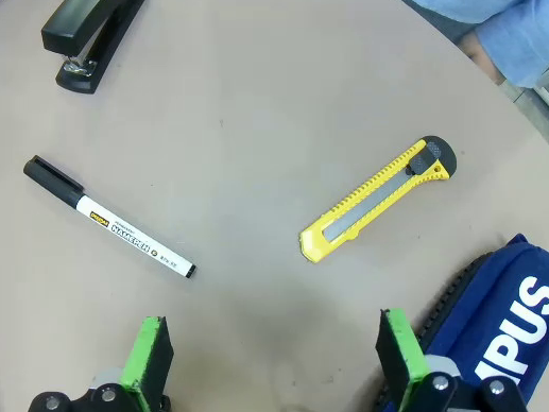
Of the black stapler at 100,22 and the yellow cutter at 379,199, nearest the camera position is the black stapler.
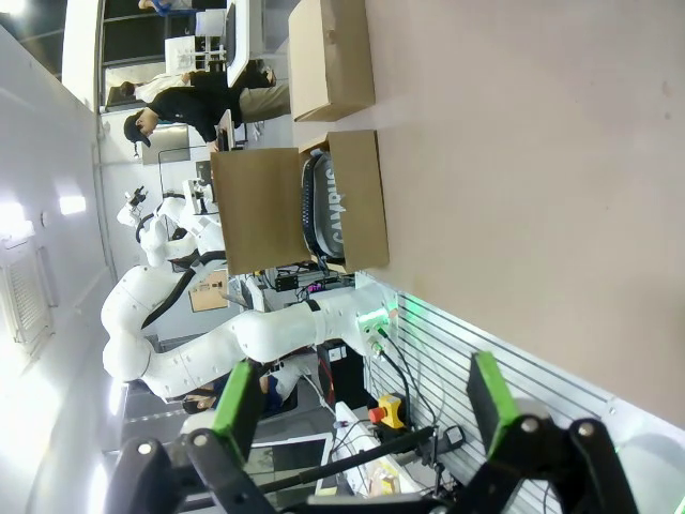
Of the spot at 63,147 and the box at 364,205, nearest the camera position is the box at 364,205.
